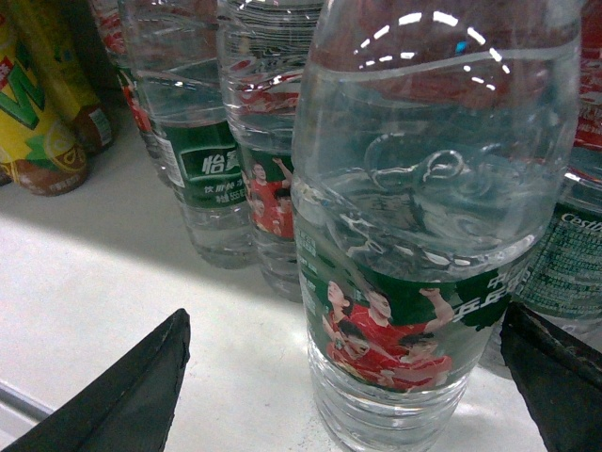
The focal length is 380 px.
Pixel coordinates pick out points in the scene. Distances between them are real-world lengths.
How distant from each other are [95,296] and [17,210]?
0.508ft

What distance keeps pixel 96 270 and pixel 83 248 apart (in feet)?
0.110

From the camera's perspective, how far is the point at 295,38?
14.0 cm

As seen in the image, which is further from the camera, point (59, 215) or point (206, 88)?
point (59, 215)

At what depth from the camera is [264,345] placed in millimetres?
228

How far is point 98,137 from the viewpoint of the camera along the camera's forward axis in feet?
1.273

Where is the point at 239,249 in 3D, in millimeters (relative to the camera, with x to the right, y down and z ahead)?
(-47, 8, 258)

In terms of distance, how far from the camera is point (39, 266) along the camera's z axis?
289mm

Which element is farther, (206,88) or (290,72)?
(206,88)

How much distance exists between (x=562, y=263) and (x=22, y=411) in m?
0.281

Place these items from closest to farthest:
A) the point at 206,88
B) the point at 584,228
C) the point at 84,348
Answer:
the point at 584,228 → the point at 206,88 → the point at 84,348

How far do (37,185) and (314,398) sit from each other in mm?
317

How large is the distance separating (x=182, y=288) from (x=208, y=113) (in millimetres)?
129

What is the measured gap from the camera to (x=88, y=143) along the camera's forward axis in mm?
381

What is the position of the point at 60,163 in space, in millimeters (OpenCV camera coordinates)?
(-223, -67, 336)

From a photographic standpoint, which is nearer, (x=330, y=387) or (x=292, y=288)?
(x=330, y=387)

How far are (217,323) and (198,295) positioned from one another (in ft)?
0.096

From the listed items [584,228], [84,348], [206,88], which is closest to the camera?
[584,228]

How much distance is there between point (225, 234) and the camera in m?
0.248

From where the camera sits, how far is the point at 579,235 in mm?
133

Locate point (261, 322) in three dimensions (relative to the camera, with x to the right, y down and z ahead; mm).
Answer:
(-29, 54, 240)

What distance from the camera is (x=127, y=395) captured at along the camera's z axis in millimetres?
70

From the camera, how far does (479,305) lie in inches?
3.32
